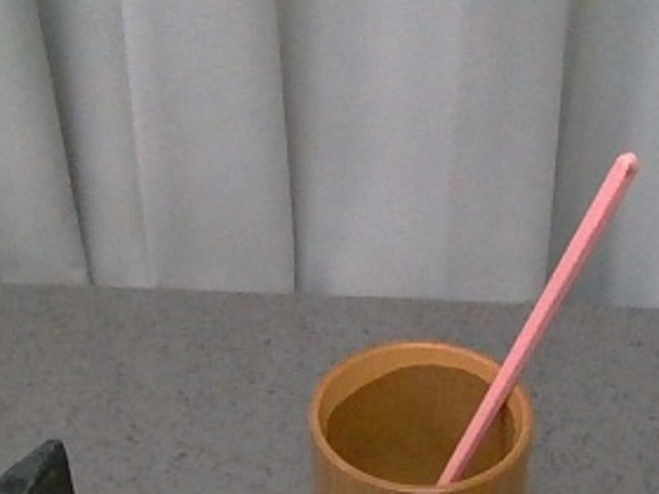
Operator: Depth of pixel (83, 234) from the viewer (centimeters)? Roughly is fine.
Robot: 65
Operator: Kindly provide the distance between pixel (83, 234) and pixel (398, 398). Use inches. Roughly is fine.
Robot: 14
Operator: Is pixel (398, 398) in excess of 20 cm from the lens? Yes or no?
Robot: Yes.
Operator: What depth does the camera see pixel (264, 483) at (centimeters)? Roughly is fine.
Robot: 49
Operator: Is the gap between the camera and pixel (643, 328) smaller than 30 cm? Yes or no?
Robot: No.
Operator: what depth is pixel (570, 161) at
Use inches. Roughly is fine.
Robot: 24
